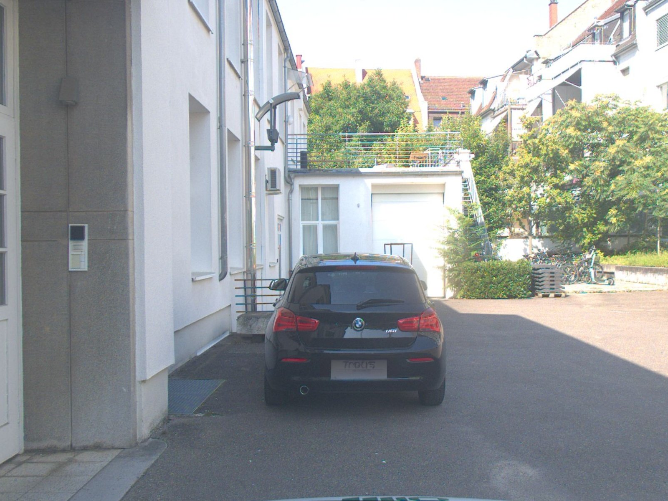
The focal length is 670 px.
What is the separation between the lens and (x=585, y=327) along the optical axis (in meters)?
12.4

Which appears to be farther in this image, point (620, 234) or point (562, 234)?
point (620, 234)

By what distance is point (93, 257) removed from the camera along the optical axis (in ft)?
16.6

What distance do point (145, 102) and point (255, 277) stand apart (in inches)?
329

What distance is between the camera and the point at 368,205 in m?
22.0

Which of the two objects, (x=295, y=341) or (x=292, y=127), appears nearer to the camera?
(x=295, y=341)

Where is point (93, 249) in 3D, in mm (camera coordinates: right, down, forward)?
(-1793, -9, 5095)

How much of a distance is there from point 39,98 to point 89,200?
2.59 ft

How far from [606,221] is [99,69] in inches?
1080

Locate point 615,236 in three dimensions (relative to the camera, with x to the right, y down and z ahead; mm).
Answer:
(13935, -639, 32887)

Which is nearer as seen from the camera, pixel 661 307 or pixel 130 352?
pixel 130 352

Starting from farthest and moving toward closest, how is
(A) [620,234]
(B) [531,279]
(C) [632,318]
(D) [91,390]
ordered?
(A) [620,234], (B) [531,279], (C) [632,318], (D) [91,390]

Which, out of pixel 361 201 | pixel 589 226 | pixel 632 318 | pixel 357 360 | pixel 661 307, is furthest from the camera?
pixel 589 226

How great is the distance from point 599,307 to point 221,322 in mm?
10432

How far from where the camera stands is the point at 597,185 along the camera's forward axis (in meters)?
27.7

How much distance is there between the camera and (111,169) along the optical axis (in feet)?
16.7

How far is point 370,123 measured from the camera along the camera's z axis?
5336 cm

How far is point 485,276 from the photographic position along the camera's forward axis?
2006 centimetres

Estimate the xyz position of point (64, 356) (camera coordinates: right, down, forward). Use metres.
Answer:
(-1.98, 0.74, 5.04)

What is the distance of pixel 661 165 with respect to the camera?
85.4 feet

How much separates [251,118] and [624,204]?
65.0ft

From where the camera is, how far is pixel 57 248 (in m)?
5.04

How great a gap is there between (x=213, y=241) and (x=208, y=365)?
236 cm
